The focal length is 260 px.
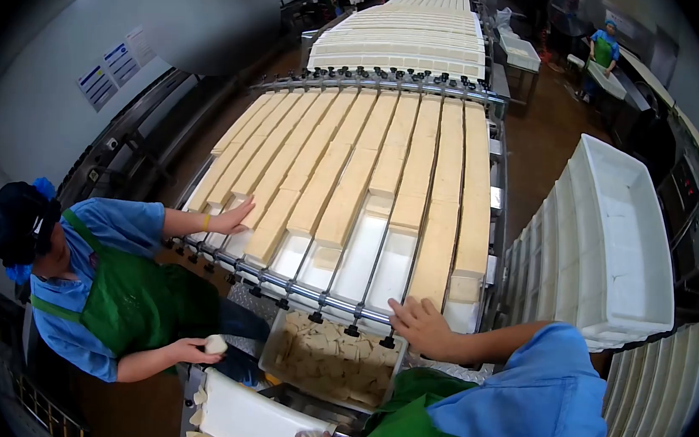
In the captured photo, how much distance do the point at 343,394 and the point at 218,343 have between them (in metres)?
0.76

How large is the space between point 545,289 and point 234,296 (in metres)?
1.82

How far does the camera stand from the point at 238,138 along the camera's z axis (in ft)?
3.29

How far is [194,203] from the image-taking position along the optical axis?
0.86m

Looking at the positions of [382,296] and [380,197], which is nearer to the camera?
[382,296]

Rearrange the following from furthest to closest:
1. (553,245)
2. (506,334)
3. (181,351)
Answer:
(553,245)
(181,351)
(506,334)

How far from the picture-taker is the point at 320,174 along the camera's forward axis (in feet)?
2.60

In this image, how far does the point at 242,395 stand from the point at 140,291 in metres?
0.41

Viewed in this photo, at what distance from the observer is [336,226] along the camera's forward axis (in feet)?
2.23

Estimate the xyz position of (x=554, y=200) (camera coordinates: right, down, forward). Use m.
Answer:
(0.846, -0.078, 0.814)

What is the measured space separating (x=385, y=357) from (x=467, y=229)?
0.88m

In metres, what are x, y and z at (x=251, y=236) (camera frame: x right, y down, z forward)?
(-0.291, 0.053, 0.728)

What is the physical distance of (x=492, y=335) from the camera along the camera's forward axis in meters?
0.37

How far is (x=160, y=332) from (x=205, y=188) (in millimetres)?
561

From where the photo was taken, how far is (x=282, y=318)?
4.136 ft

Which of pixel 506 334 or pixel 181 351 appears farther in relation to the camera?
pixel 181 351

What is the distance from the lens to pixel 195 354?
520 millimetres

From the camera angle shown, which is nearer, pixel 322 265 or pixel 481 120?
pixel 322 265

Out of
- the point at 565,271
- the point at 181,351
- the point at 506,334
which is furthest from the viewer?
the point at 565,271

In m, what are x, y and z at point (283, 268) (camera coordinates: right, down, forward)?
(-0.183, 0.137, 0.688)

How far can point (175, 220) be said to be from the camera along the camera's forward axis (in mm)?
771

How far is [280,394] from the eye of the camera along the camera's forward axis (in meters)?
1.11

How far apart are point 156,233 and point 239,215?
11.26 inches
